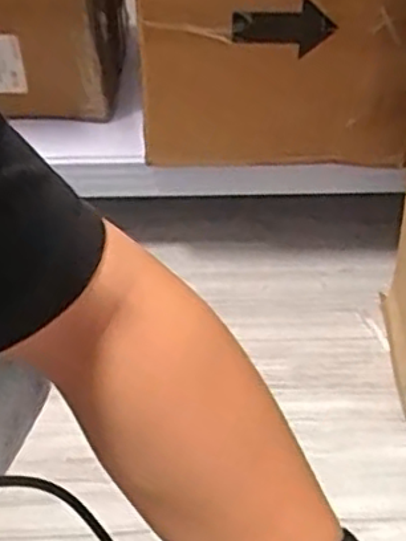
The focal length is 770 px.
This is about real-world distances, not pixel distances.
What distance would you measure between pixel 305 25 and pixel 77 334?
56.2 cm

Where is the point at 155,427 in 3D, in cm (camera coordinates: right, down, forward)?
(-2.0, 6.8, 32.8)

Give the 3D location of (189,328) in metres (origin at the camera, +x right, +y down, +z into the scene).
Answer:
(-0.006, 0.025, 0.332)

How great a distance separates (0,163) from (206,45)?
0.55 metres

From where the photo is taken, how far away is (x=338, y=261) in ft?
3.30

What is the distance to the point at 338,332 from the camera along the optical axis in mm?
915

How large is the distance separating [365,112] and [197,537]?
630 mm

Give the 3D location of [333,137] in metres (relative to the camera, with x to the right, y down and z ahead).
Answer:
(0.147, -0.148, 0.871)

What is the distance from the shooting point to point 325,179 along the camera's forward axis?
0.92 m

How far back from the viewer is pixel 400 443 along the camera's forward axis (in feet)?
2.57

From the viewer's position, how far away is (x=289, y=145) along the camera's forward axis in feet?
2.87

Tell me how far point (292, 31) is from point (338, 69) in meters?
0.07

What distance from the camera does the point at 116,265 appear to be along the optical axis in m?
0.33

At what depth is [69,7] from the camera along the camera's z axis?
918 millimetres

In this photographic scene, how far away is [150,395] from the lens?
0.33 meters

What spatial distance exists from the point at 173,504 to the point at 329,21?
0.59 meters

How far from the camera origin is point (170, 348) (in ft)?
1.07

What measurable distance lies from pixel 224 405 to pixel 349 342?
0.60 meters
